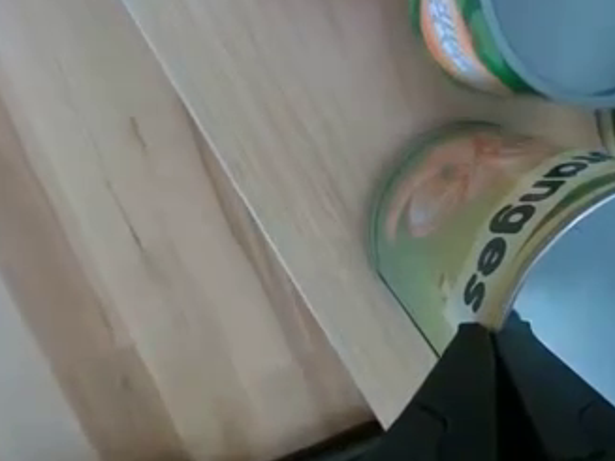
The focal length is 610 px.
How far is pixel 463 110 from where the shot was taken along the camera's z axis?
0.199 metres

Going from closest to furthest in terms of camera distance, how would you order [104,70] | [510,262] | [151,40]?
[510,262] < [151,40] < [104,70]

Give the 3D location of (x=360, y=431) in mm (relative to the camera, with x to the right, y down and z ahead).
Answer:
(34, 129, 387)

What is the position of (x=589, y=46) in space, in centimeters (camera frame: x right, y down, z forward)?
(6.9, -4.6, 14.1)

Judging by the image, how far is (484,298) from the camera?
11.1 centimetres

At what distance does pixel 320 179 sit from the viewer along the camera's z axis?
200mm

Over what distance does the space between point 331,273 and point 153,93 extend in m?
0.166

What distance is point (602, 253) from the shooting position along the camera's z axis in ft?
0.391

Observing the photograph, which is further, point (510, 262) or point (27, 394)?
point (27, 394)

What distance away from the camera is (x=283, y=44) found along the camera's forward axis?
187 millimetres

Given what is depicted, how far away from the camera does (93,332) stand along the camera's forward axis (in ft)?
1.152

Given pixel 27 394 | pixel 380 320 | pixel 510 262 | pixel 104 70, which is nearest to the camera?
pixel 510 262

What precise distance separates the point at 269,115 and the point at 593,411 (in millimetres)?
146

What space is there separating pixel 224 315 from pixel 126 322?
0.051 meters

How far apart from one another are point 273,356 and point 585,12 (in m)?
0.276

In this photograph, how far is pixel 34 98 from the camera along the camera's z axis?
1.047 ft

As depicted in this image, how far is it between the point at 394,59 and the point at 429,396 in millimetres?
141

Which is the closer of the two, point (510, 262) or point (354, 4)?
point (510, 262)

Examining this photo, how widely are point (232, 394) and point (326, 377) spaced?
56 millimetres

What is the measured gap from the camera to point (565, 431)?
0.204 ft

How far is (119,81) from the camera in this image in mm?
322

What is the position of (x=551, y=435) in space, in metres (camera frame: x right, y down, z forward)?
(0.026, 0.022, 0.062)

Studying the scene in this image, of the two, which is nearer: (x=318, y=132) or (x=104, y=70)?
(x=318, y=132)
